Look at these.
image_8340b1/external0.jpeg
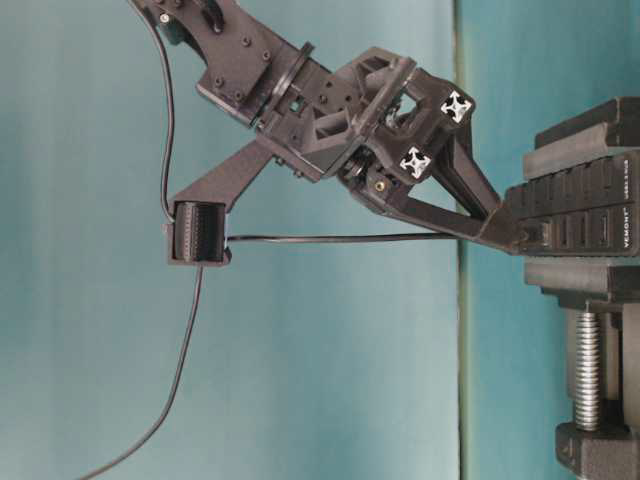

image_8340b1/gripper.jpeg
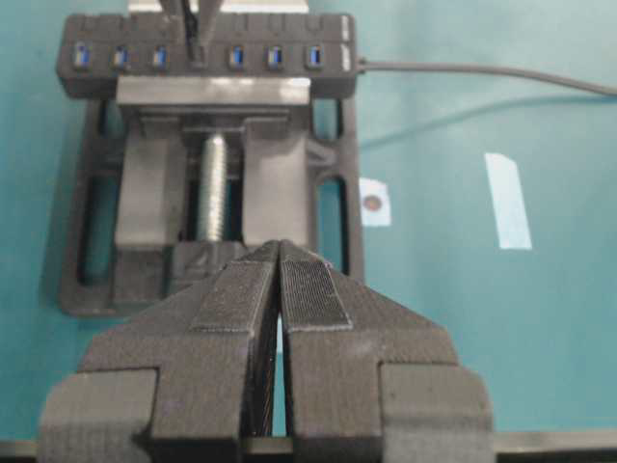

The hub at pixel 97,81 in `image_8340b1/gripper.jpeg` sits twelve inches from the camera.
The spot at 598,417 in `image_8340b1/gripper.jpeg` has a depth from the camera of twelve inches.
